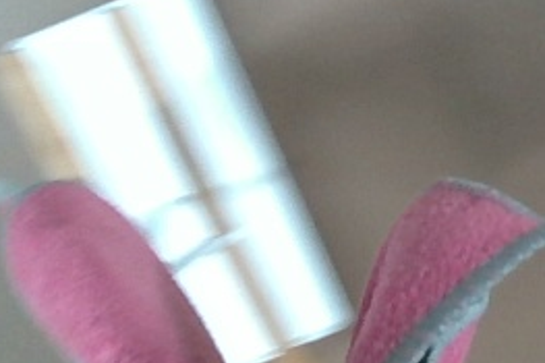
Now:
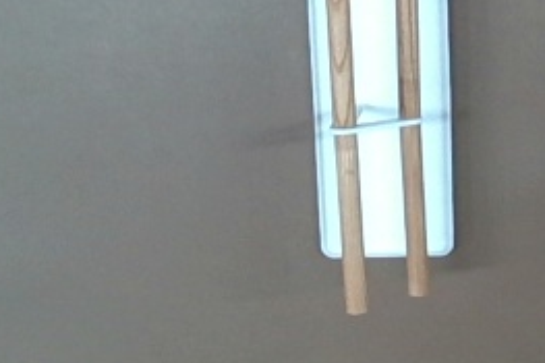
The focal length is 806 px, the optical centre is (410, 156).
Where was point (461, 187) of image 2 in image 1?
[323, 249]
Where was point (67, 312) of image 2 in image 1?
out of view
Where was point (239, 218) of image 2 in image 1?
out of view
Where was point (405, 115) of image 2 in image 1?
[215, 225]
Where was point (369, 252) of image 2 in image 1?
out of view
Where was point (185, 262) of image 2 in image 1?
out of view
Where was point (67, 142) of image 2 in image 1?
out of view
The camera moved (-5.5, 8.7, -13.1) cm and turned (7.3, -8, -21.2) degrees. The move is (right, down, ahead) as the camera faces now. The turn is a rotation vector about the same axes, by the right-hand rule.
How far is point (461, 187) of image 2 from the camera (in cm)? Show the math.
Match in image 1: (323, 249)
Lens distortion: small
With the camera's turn undone = (323, 249) rotated by (-7.3, 8, 21.2) degrees = (386, 334)
Parallax in y = 334 - 187 = 147 px
Pixels from centre = 334 - 156 = 178 px
Depth = (focal length * move down - pixels from centre * move ahead) / parallax = (806 * 8.7 - 178 * (-13.1)) / 147 = (7012.2 - (-2331.8)) / 147 = 9344 / 147 = 63.6 cm
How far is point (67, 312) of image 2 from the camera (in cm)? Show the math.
Match in image 1: out of view, so can't triangulate
Depth ~ 66.6 cm
